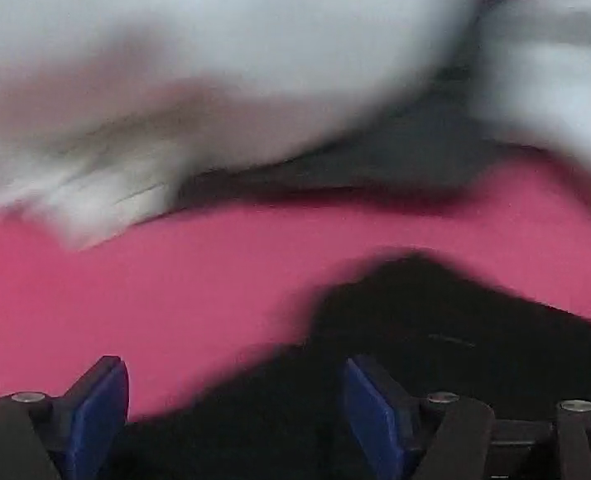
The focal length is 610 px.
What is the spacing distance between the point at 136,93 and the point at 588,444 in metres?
0.209

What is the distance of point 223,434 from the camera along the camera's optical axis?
19.5cm

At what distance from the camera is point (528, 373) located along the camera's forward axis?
20.2cm

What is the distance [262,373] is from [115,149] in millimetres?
137

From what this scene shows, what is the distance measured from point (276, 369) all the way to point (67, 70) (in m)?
0.140

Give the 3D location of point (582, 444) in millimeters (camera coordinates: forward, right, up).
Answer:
(79, 42, -29)

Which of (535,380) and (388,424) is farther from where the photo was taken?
(535,380)

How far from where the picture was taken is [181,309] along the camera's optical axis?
0.866ft

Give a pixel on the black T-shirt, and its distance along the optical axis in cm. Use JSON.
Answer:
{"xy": [492, 365], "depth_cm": 20.6}

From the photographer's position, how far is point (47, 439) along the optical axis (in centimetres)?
8.4

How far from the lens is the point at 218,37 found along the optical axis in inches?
8.90

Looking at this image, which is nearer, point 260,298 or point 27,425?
point 27,425

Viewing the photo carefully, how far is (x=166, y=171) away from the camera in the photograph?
28.6 centimetres

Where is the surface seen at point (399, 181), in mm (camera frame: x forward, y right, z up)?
(264, 45, 25)

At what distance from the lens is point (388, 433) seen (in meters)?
0.095

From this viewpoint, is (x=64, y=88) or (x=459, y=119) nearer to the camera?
(x=64, y=88)

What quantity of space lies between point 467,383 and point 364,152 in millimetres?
111

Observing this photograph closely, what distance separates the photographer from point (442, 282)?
25.2 cm
